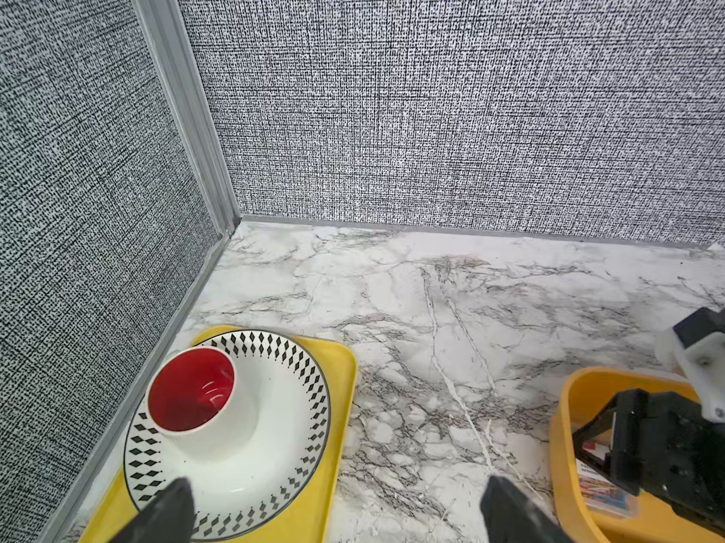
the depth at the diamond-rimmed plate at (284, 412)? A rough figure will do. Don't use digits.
Fourteen inches.

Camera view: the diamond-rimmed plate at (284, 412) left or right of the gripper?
Left.

